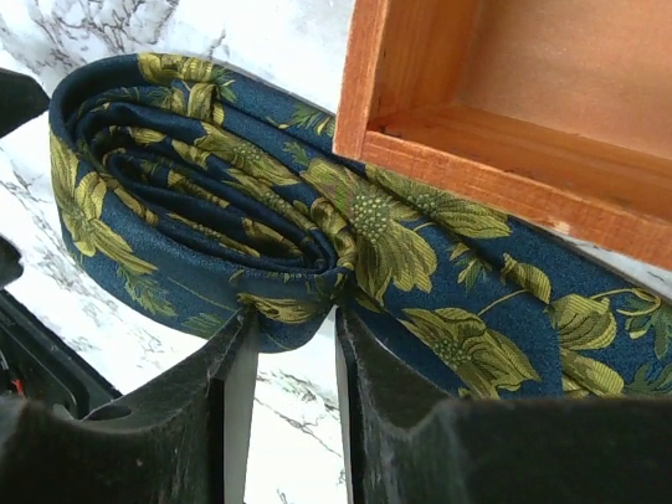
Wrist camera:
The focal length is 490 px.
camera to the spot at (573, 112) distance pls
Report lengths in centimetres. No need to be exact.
roughly 11 cm

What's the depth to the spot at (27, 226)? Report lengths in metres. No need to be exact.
roughly 0.28 m

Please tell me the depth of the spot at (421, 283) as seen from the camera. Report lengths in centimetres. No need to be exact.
roughly 13 cm

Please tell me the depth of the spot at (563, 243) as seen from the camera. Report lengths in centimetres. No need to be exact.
roughly 12 cm

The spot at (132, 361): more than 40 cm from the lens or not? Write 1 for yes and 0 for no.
0

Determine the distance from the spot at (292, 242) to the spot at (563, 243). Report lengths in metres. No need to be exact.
roughly 0.07 m

